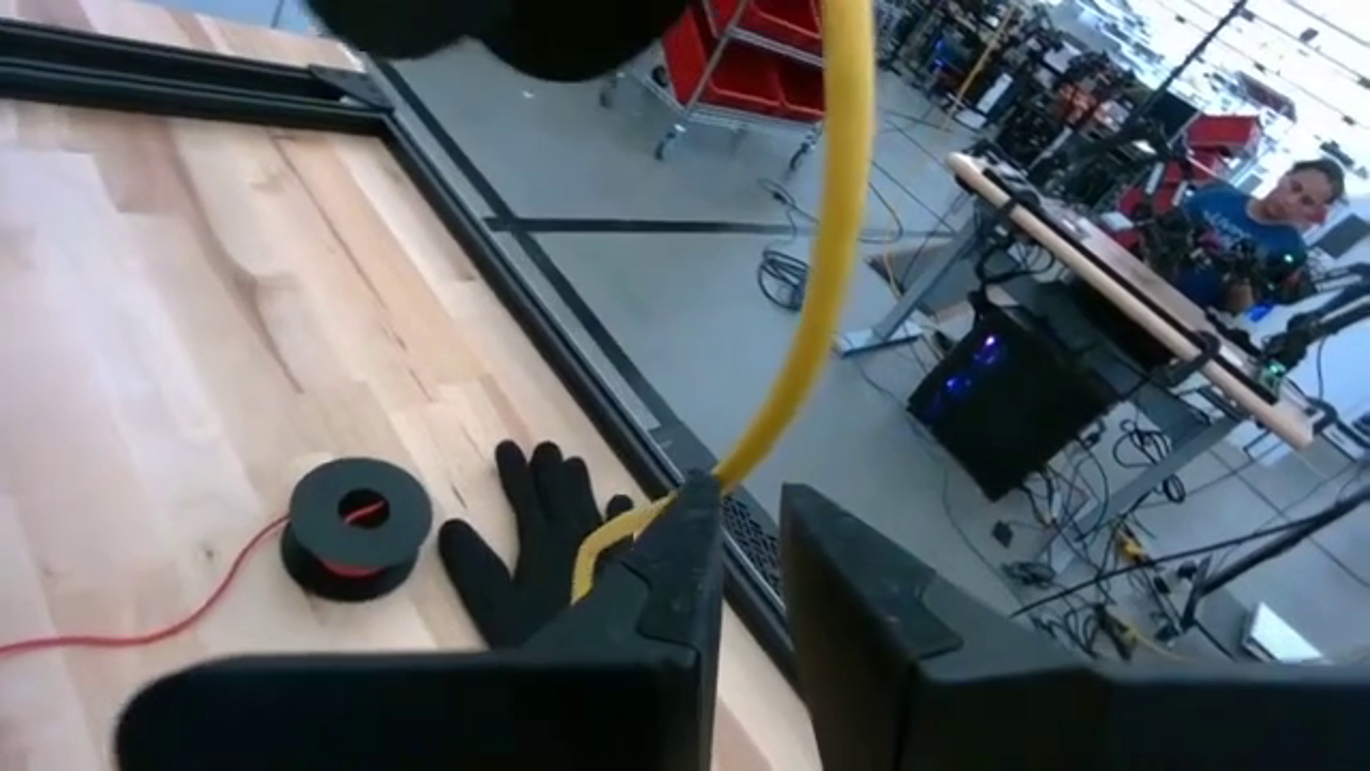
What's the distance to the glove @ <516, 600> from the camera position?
37.8 cm
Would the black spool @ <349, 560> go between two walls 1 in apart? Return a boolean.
False
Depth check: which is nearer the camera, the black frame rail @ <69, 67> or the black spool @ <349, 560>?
The black spool
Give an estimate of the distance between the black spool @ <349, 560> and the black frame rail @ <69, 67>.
45.1 cm
